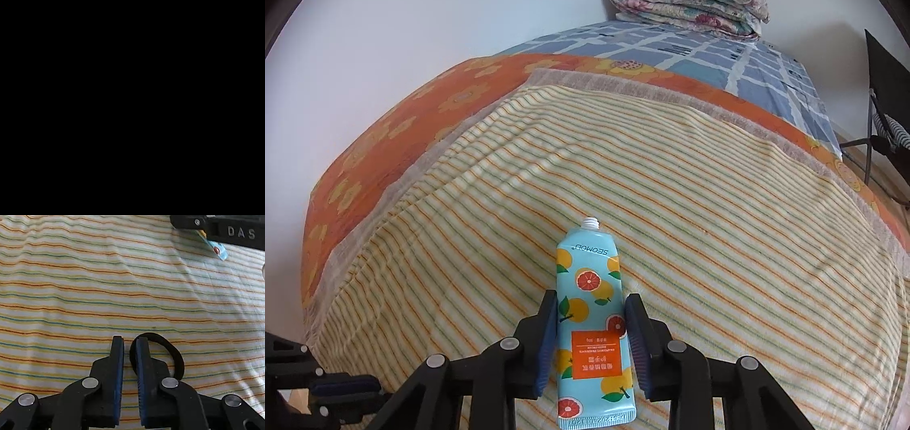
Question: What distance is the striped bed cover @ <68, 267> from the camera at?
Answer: 14.6cm

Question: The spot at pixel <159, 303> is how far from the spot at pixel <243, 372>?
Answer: 9.7cm

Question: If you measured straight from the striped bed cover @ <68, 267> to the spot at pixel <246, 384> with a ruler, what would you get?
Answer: 18.0cm

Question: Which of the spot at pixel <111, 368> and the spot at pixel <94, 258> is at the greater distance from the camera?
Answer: The spot at pixel <94, 258>

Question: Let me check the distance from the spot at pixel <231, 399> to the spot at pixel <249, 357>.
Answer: 11.9cm

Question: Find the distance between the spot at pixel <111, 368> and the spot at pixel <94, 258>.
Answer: 9.9cm

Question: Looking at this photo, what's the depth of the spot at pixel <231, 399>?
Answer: 6.8cm

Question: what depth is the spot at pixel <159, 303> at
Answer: 15.8cm

